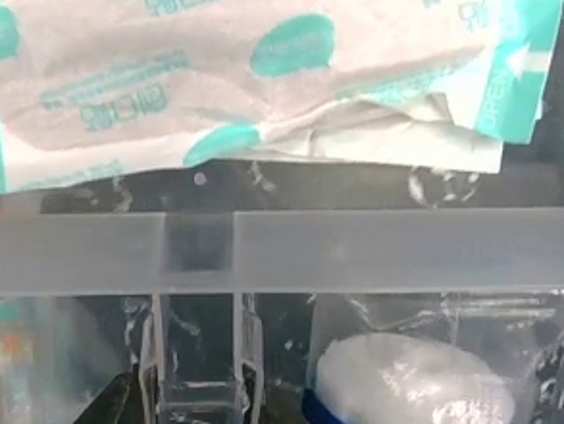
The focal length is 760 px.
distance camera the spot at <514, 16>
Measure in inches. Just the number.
4.3
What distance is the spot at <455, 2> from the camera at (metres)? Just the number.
0.108
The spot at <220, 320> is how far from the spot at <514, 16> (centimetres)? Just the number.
5.8
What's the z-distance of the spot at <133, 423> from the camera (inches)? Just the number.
4.6
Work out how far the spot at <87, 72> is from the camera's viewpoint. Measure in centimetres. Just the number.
10.3
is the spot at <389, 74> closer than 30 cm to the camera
Yes.
